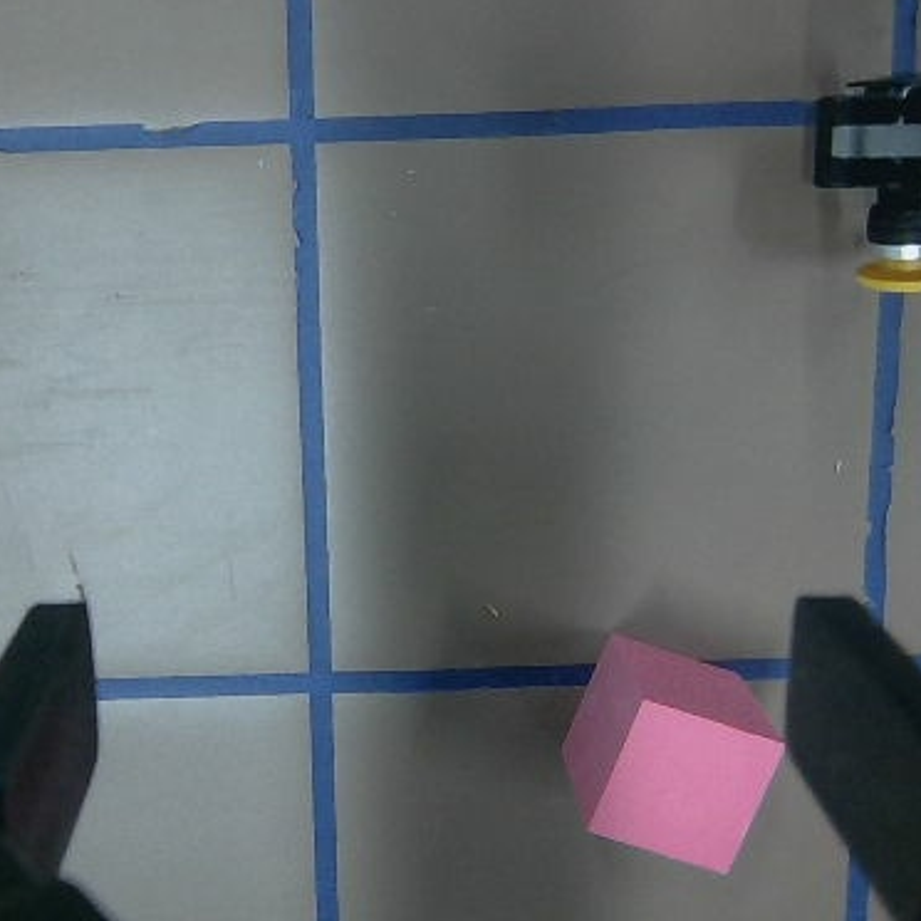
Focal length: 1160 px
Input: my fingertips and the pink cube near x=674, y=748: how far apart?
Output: roughly 32.0 cm
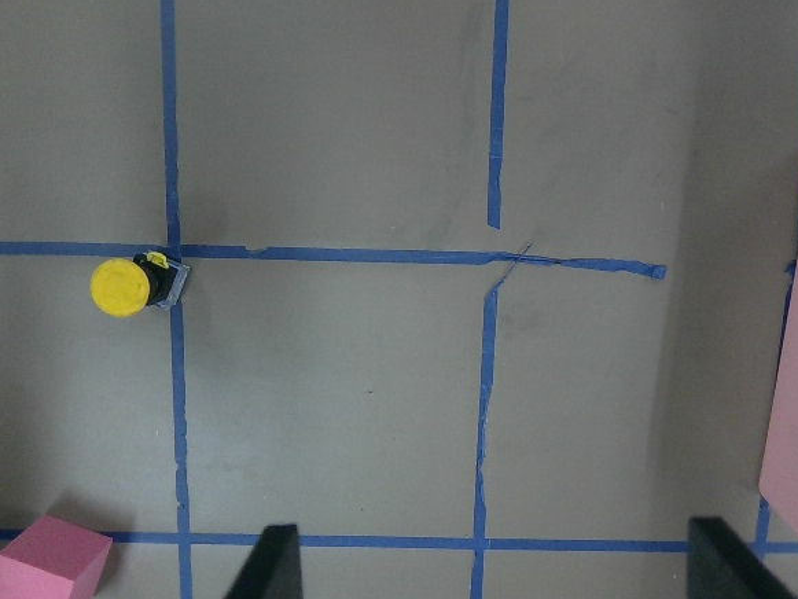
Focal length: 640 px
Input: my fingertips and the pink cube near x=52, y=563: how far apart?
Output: roughly 44.5 cm
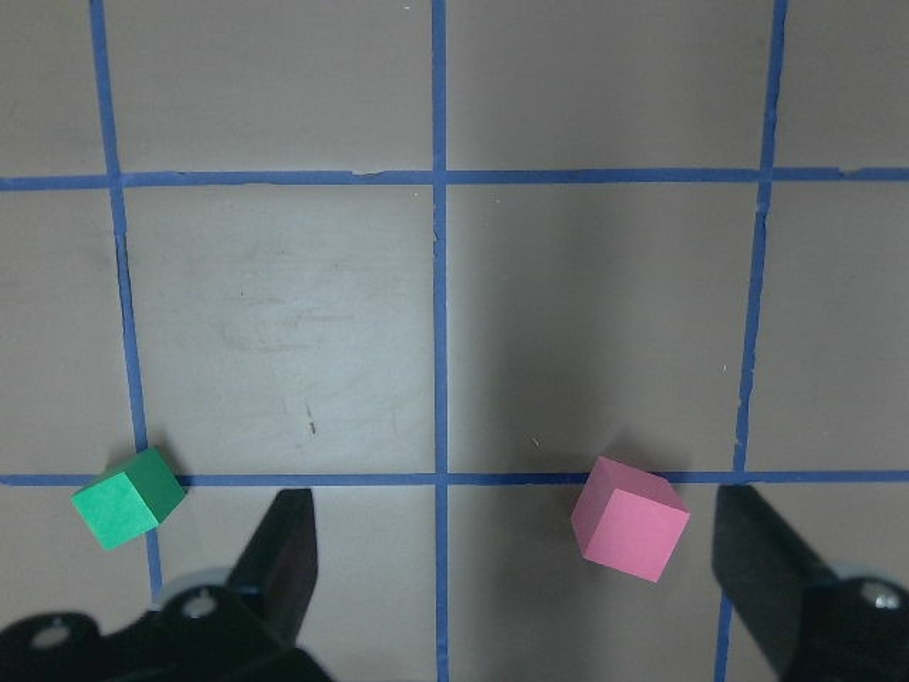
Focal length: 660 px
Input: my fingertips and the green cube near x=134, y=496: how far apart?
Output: roughly 41.1 cm
